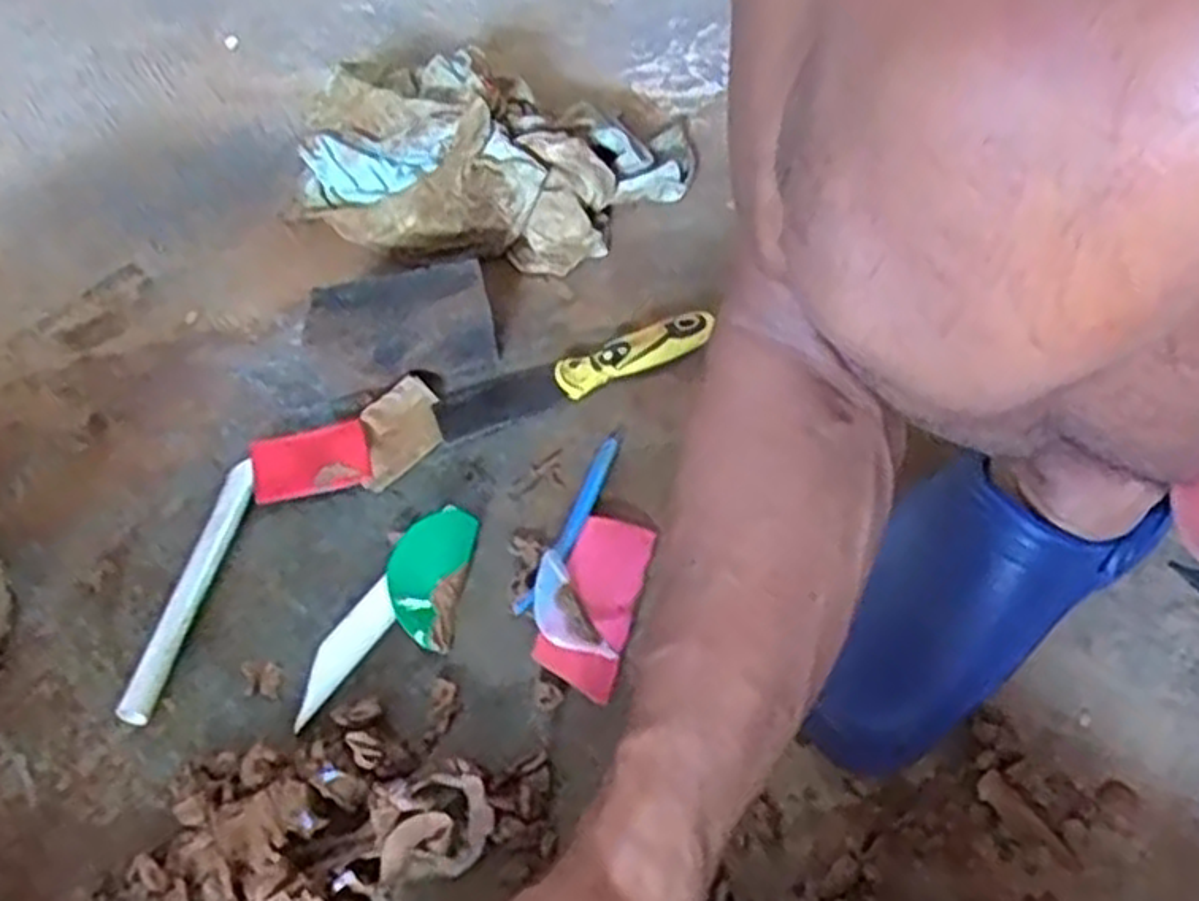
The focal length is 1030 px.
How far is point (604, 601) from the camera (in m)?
0.578
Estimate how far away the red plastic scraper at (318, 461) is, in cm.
66.5
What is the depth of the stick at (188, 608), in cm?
59.7
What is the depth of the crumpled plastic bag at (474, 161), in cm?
79.7
